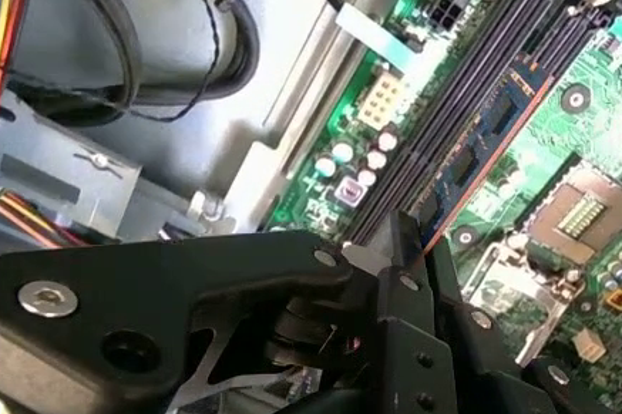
Operator: What depth does the camera see the motherboard @ <614, 121> at? Use millimeters. Answer in a sentence.
Robot: The depth is 230 mm.
Operator: If I drew a straight line from the motherboard @ <614, 121> to the square processor socket @ <589, 209>, how long would it be? Use millimeters. Answer in a sentence.
Robot: It comes to 40 mm.
Operator: Give me the width of the square processor socket @ <589, 209>, please. Use millimeters. Answer in a sentence.
Robot: I'd say 40 mm.
Operator: How far from the camera would you say the square processor socket @ <589, 209> is? Use millimeters. Answer in a sentence.
Robot: I'd estimate 251 mm.
